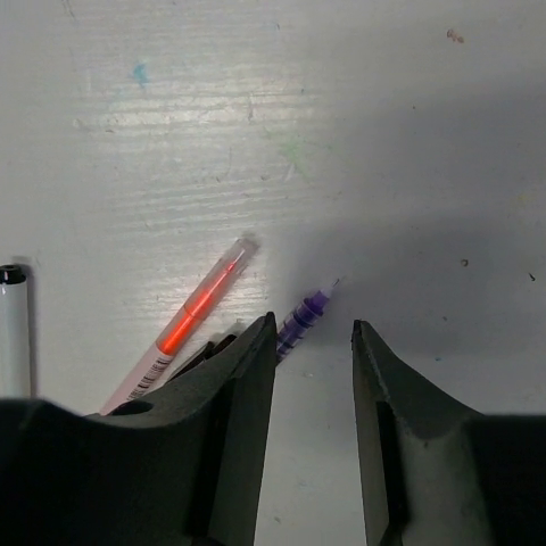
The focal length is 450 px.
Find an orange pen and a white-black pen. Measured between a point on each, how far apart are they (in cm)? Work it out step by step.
Orange pen: at (198, 307), depth ≈ 16.8 cm
White-black pen: at (14, 330), depth ≈ 17.4 cm
Offset in the image plane ≈ 7.6 cm
Depth offset = 17.4 − 16.8 = 0.6 cm
Distance = √(offset in the image plane² + depth offset²) = √(7.6² + 0.6²) = 7.6 cm
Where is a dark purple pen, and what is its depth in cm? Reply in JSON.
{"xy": [300, 322], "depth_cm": 17.2}
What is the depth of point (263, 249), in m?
0.164
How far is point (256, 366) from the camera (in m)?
0.114
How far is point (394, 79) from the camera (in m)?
0.146
